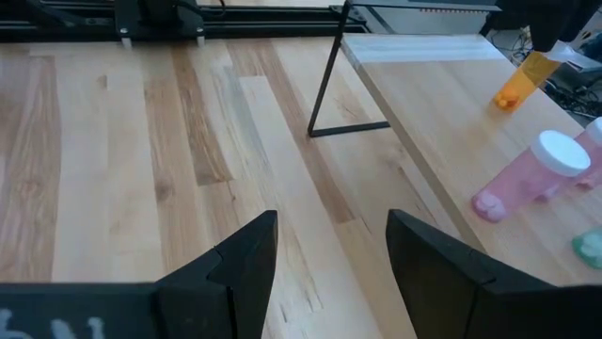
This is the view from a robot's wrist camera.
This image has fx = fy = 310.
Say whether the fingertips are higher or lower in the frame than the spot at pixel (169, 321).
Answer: higher
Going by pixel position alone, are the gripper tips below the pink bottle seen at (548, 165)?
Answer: yes
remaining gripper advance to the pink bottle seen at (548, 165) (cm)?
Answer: 5 cm
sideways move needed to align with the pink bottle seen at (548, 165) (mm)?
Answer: 115 mm right
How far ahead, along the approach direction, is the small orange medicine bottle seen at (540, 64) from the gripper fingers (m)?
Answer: 0.17 m
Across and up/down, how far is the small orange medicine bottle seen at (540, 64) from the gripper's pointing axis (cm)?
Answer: 18 cm right, 5 cm up
